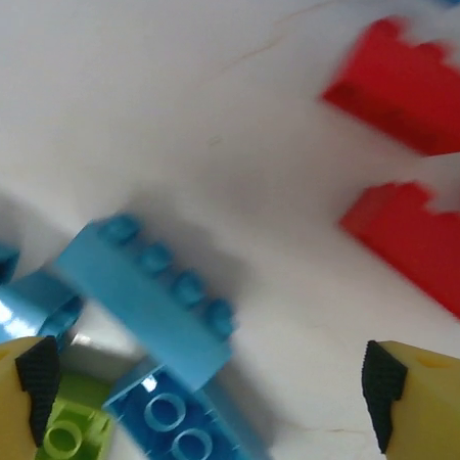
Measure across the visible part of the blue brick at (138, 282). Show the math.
Actual size ≈ 6.3 cm
Edges: (81, 232), (227, 360)
Size in pixels = √((227 − 81)² + (360 − 232)²) = 194 px
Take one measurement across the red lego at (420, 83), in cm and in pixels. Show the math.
Actual size ≈ 3.3 cm
Edges: (391, 136), (442, 45)
Size in pixels = √((442 − 391)² + (136 − 45)²) = 104 px
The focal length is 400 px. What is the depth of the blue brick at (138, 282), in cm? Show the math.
Depth = focal length × actual size / size in pixels = 400 × 6.3 / 194 = 13.0 cm
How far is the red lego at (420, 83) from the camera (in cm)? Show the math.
Depth = focal length × actual size / size in pixels = 400 × 3.3 / 104 = 12.7 cm
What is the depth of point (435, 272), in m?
0.125
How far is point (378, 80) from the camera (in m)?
0.121
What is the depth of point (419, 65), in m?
0.121
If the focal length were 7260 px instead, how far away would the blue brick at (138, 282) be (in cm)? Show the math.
Depth = focal length × actual size / size in pixels = 7260 × 6.3 / 194 = 235.8 cm
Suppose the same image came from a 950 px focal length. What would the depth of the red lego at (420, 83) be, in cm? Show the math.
Depth = focal length × actual size / size in pixels = 950 × 3.3 / 104 = 30.1 cm
